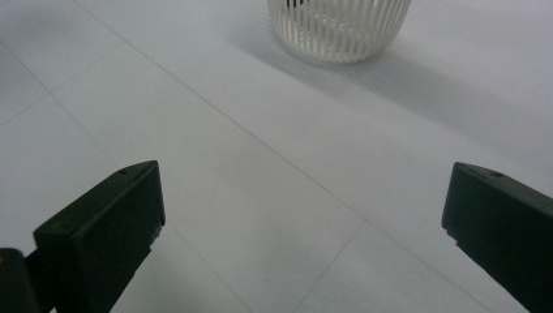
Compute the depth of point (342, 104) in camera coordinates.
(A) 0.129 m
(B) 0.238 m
(B)

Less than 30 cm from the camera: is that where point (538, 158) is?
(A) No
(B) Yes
(B)

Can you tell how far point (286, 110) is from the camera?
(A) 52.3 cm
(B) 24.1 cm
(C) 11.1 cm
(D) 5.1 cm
(B)

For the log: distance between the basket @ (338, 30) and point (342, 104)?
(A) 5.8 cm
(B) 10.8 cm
(A)

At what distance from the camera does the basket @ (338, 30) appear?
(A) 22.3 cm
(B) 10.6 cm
(A)

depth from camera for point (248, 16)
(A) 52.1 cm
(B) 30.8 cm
(B)

